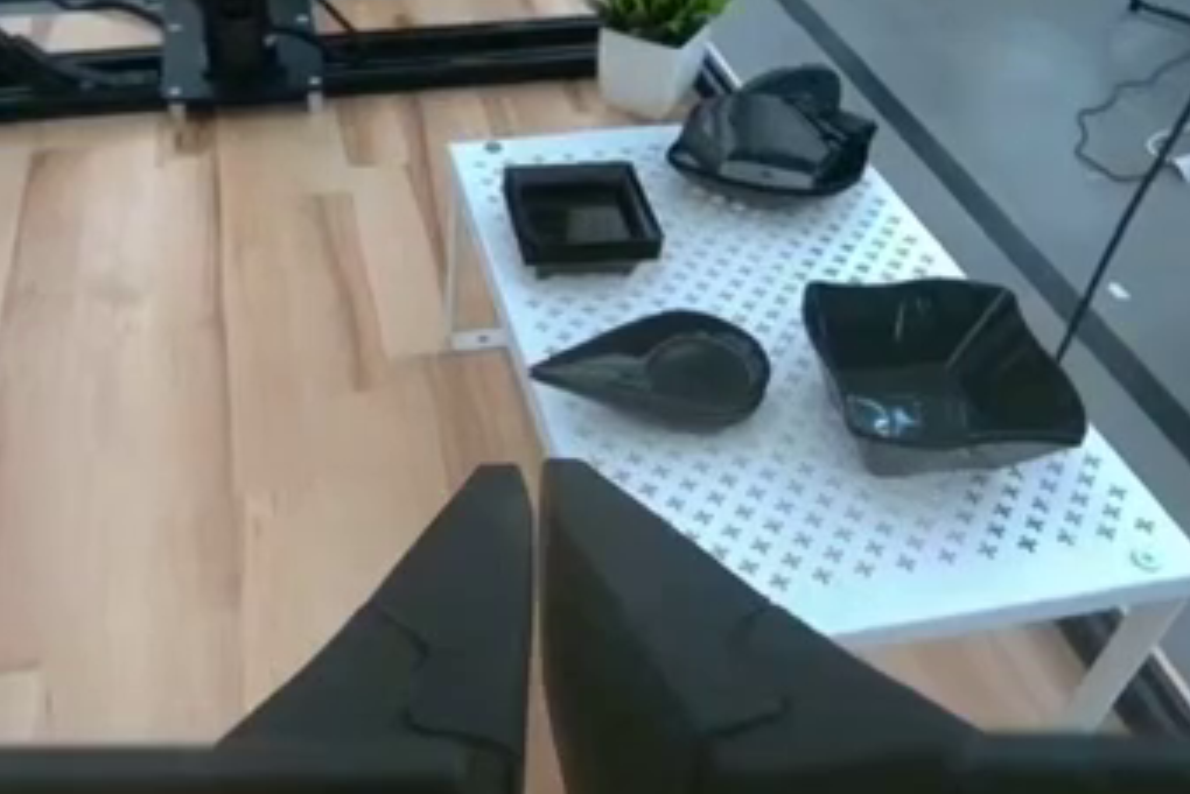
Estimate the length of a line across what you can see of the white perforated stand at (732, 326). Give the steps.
True size ≈ 38.4 cm
Endpoints: (456, 143), (1174, 618)
Size in the image = sqrt((1174 - 456)^2 + (618 - 143)^2) = 861 px
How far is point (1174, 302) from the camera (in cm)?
209.9
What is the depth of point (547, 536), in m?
0.089
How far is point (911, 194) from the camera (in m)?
2.351
